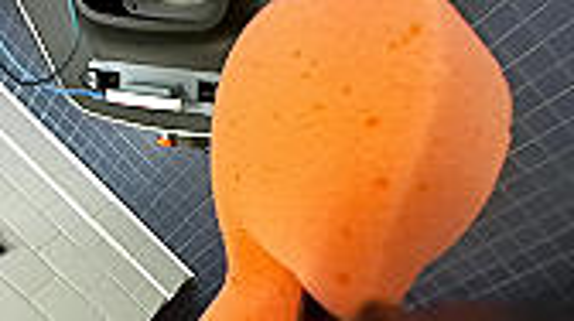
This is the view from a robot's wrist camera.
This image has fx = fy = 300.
Measured from the camera, the closer of the pale tiled strip at 59,250 and the spot at pixel 93,107 is the spot at pixel 93,107.
Measured from the camera, the closer of the spot at pixel 531,179 and the spot at pixel 87,182 is the spot at pixel 531,179.
Measured from the camera, the closer of the spot at pixel 562,104 and the spot at pixel 182,186 is the spot at pixel 562,104.
